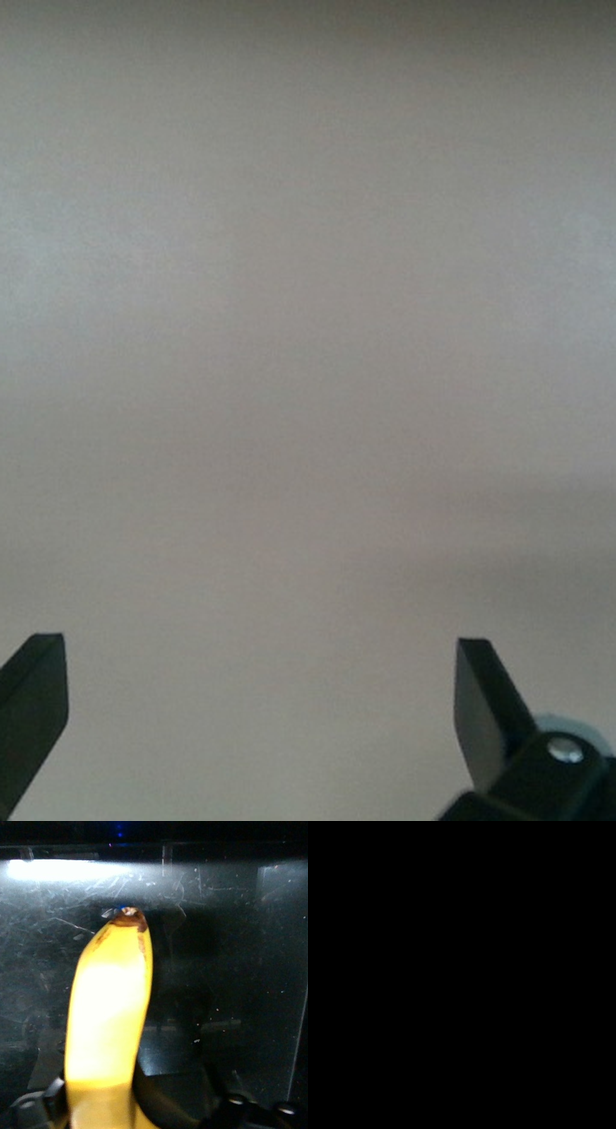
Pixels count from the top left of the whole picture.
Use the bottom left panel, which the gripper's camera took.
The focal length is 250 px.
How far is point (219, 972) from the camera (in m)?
0.144
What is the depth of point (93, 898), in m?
0.124
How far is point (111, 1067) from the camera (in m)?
0.111
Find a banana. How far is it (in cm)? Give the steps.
Pixel: (107, 1014)
Endpoints: (67, 1021), (144, 1020)
Size in the image = sqrt((144 - 67)^2 + (1021 - 1020)^2) = 77 px
Physical size ≈ 3.4 cm
Distance = focal length * physical size / size in the image = 250 * 3.4 / 77 = 11.0 cm
